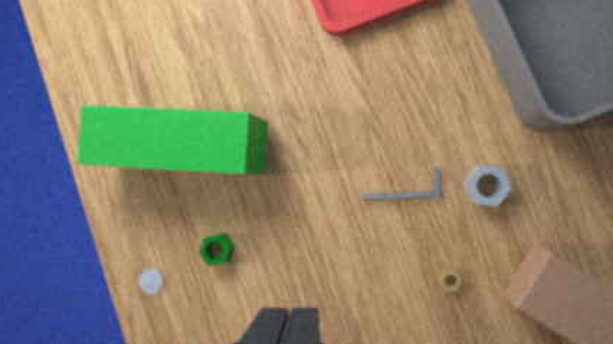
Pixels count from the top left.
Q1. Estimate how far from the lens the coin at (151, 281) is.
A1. roughly 42.2 centimeters

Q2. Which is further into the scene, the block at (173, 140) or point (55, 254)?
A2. point (55, 254)

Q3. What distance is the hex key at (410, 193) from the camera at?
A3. roughly 37.0 centimeters

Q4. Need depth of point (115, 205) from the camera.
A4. roughly 43.4 centimeters

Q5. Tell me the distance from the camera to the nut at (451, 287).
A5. roughly 35.8 centimeters

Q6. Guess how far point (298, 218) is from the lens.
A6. roughly 39.6 centimeters

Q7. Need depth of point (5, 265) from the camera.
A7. roughly 146.4 centimeters

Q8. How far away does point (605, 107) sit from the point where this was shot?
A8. roughly 29.0 centimeters

